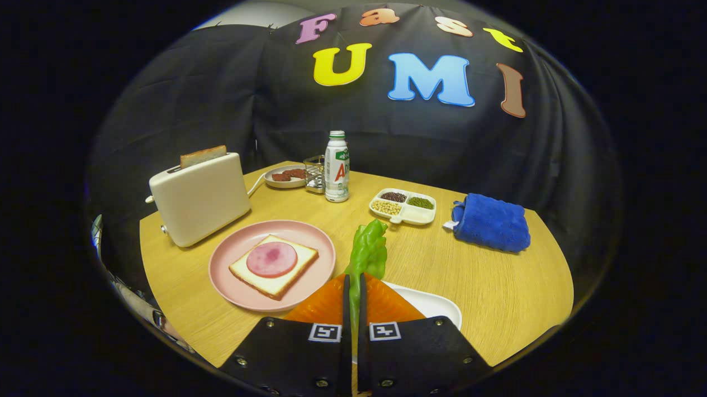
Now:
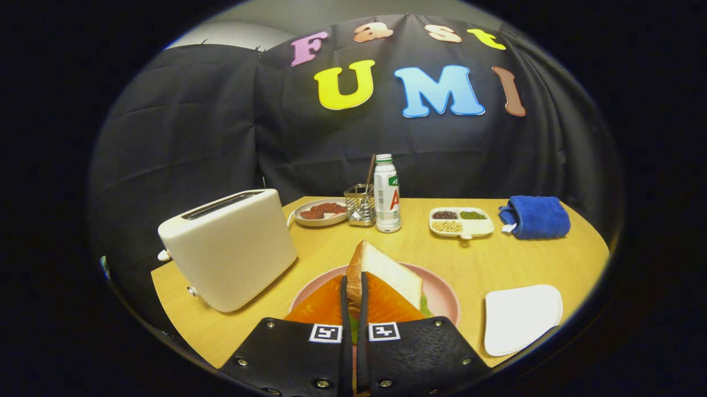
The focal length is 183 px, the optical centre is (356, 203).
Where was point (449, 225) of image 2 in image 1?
[388, 206]
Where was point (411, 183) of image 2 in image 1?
[382, 162]
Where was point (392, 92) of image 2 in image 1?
[382, 74]
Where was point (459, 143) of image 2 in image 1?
[438, 131]
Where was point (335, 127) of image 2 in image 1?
[323, 102]
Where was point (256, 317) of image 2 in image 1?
[202, 253]
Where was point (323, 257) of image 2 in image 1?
[269, 214]
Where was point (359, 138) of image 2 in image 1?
[342, 114]
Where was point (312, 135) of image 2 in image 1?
[302, 107]
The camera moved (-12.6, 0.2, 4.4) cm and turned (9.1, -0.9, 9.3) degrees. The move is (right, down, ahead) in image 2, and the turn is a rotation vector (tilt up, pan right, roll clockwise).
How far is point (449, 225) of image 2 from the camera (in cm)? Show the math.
Match in image 1: (388, 206)
Lens distortion: too large to triangulate
Depth by eye: about 39.1 cm
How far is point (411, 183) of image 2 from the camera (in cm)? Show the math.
Match in image 1: (382, 162)
Lens distortion: too large to triangulate
Depth by eye: about 73.5 cm
